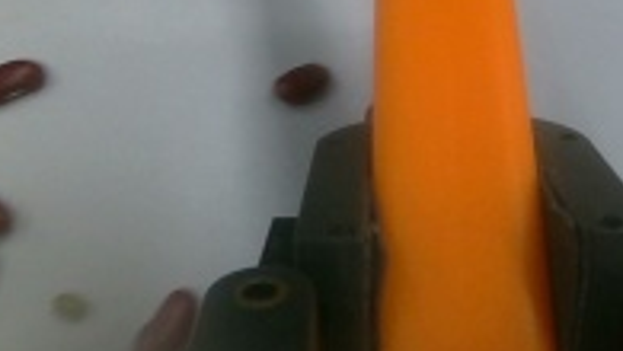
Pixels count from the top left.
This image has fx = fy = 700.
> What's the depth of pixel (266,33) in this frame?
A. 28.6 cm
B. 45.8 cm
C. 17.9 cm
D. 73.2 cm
C. 17.9 cm
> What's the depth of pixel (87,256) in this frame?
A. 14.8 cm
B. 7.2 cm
A. 14.8 cm
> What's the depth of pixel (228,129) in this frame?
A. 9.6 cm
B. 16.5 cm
B. 16.5 cm
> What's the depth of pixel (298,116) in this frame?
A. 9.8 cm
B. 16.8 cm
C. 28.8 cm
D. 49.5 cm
B. 16.8 cm
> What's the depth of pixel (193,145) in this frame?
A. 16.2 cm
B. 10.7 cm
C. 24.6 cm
A. 16.2 cm
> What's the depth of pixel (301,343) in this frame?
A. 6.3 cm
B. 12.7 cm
A. 6.3 cm
